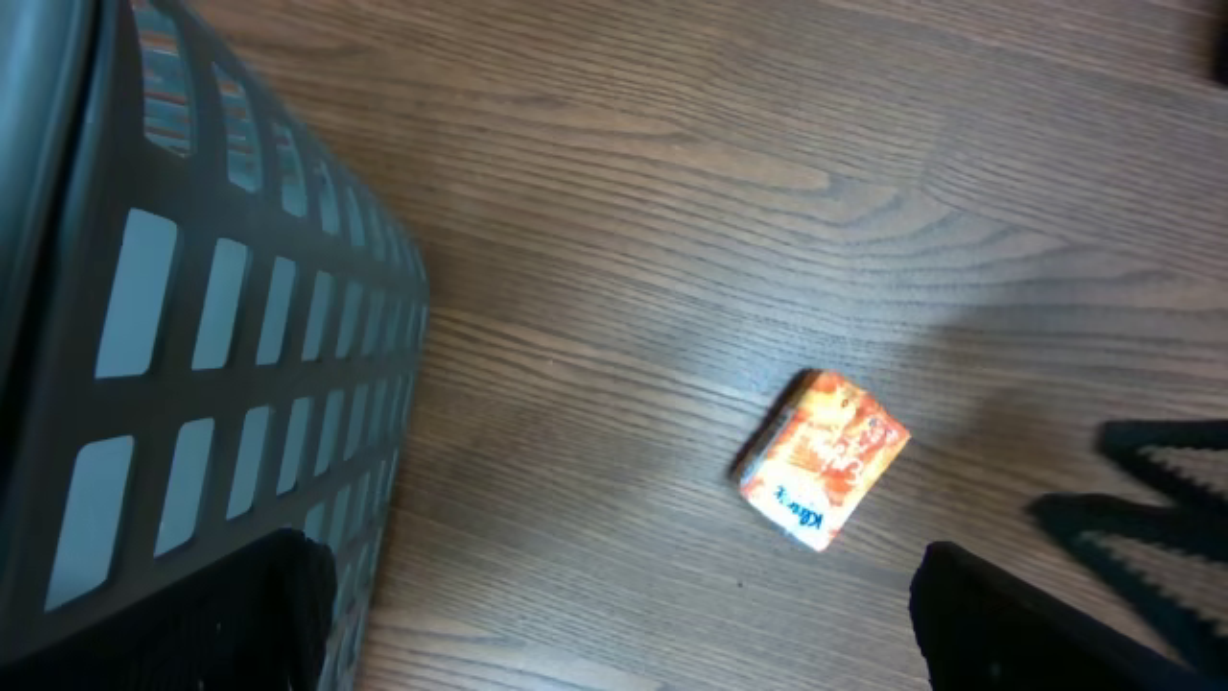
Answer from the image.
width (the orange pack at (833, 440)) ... 56 millimeters.
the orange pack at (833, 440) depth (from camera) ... 303 millimeters.
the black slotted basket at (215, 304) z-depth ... 120 millimeters.
